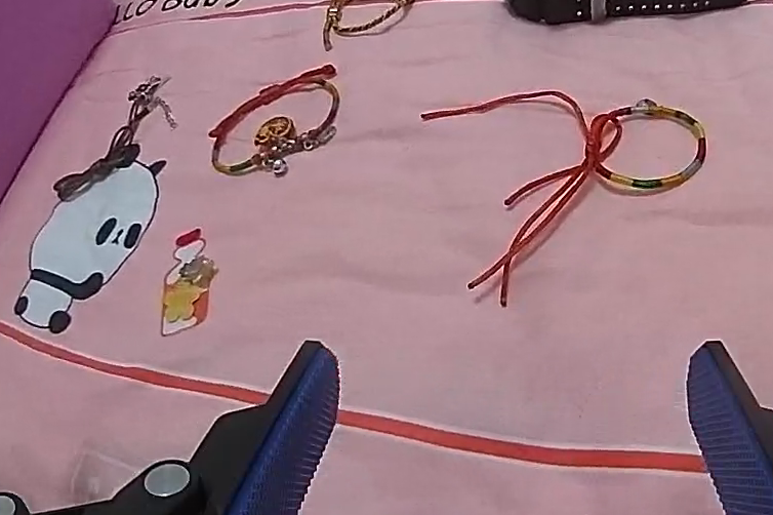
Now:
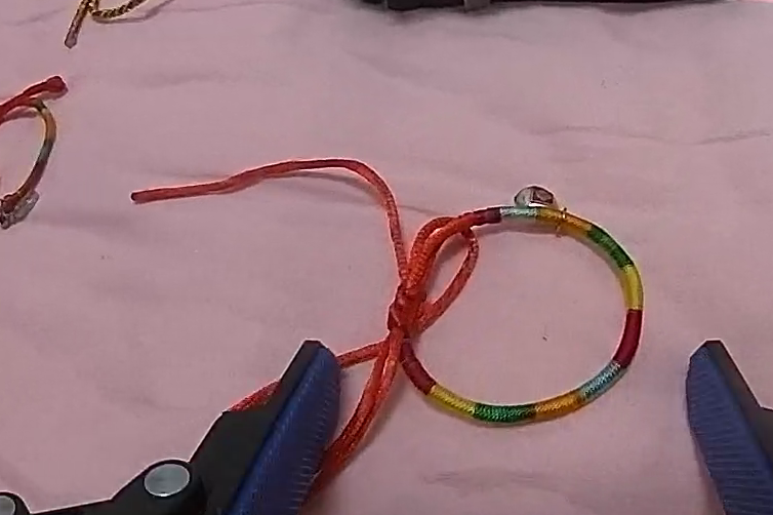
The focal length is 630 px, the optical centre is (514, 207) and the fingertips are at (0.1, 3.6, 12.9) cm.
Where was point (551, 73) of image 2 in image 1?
[645, 50]
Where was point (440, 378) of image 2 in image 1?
[615, 171]
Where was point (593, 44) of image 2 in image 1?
[665, 35]
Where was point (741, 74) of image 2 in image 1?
[748, 44]
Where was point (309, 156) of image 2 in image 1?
[529, 91]
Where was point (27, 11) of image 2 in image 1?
[269, 31]
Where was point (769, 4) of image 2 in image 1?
[763, 6]
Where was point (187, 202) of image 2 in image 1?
[459, 117]
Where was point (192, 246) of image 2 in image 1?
[467, 137]
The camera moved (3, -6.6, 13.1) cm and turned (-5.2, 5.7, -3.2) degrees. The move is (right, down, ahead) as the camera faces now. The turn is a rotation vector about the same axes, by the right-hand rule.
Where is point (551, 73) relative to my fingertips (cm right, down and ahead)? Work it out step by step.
In image 1: (645, 50)
Lens distortion: too large to triangulate
Depth by eye: about 16.2 cm
Right of the camera = (x - centre x) * depth / focal length = (551 - 514) * 16.2 / 630 = 1.0 cm
Down from the camera = (y - centre y) * depth / focal length = (73 - 207) * 16.2 / 630 = -3.4 cm
From the fingertips = (right, down, depth) - fingertips = (1.0, -3.4, 16.2) - (0.1, 3.6, 12.9) = (0.9, -7.0, 3.3) cm
Between the fingers? no
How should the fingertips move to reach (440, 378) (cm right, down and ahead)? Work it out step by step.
In image 1: (615, 171)
Lens distortion: small
With the camera's turn undone = (615, 171) rotated by (5.2, -5.7, 3.2) degrees = (556, 118)
Parallax in y = 118 - 378 = -260 px
Pixels from centre = 118 - 207 = -89 px
Depth = (focal length * move down - pixels from centre * move ahead) / parallax = (630 * (-6.6) - (-89) * 13.1) / (-260) = (-4158 - (-1165.9)) / (-260) = -2992.1 / (-260) = 11.5 cm
Right of the camera = (x - centre x) * depth / focal length = (440 - 514) * 11.5 / 630 = -1.4 cm
Down from the camera = (y - centre y) * depth / focal length = (378 - 207) * 11.5 / 630 = 3.1 cm
From the fingertips = (right, down, depth) - fingertips = (-1.4, 3.1, 11.5) - (0.1, 3.6, 12.9) = (-1.5, -0.5, -1.4) cm
Between the fingers? yes
